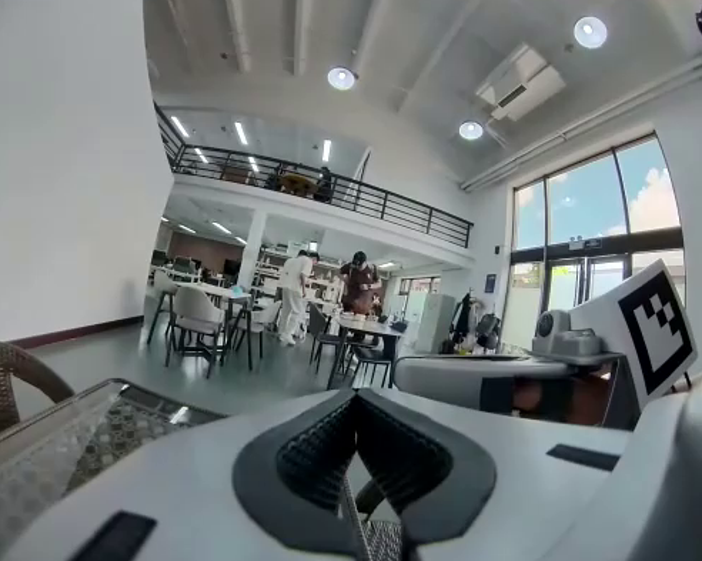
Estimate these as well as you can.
Q: distance camera pixel (189, 122)
A: Approximately 4.58 m
Q: Say whether pixel (358, 273) is located less than 1.3 m from the camera that shot this. Yes or no?
A: No
Q: distance from camera to pixel (288, 107)?
A: Approximately 4.29 m
Q: What's the as-the-crow-flies distance from pixel (256, 230) to pixel (390, 211)?
A: Approximately 2.98 m
